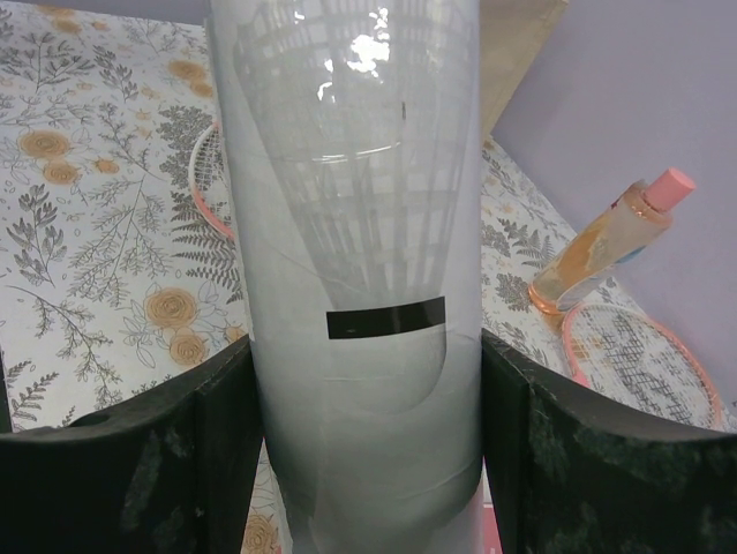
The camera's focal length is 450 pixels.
### Work out which of point 45,266 and point 682,20 is closer to the camera.
point 45,266

### Estimate the distance between the camera and point 50,532. Report lengths in m. Digits only.
0.052

### Please determine whether point 82,373 is closer to the camera than point 268,177. True or false?
false

